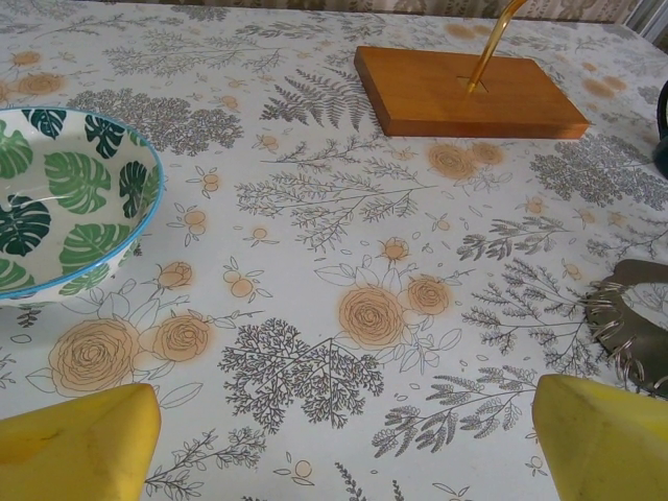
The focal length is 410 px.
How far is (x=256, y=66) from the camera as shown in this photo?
0.382 m

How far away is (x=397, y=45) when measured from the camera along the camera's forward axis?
0.460 m

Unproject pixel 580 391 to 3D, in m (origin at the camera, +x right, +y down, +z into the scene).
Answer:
(0.048, 0.028, 0.079)

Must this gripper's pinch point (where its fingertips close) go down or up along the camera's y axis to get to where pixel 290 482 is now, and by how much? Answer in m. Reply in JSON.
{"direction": "down", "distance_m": 0.070}

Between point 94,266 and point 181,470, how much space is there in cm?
9.7

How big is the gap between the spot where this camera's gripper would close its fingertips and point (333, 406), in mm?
121

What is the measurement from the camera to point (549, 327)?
0.260 m

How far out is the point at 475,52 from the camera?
1.591 feet

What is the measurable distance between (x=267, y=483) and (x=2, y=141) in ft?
0.733

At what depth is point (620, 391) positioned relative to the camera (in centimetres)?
8.0

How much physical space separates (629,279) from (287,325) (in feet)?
0.840

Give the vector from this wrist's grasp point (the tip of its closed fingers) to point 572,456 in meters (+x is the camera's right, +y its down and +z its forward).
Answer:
(0.045, 0.006, -0.014)

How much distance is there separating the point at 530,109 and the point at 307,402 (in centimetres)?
34.8

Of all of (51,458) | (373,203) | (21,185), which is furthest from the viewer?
(373,203)

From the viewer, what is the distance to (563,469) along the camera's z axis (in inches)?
3.28

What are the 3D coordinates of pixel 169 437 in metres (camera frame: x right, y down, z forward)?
(-0.077, 0.086, 0.185)

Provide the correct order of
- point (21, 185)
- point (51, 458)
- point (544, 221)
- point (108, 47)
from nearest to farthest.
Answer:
point (51, 458)
point (21, 185)
point (544, 221)
point (108, 47)

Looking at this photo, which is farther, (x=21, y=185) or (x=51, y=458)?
(x=21, y=185)

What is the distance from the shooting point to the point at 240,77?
0.367 m

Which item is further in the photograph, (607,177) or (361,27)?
(361,27)

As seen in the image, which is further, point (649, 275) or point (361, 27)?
point (361, 27)

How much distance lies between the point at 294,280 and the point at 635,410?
7.61 inches

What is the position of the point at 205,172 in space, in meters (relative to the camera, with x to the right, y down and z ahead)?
(-0.094, -0.056, 0.288)

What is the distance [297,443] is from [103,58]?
0.352 metres

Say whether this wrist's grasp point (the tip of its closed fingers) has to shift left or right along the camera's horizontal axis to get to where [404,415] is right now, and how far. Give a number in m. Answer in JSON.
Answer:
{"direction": "right", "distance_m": 0.033}

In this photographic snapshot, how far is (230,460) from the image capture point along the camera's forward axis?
7.23 inches

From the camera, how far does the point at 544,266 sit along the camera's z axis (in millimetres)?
292
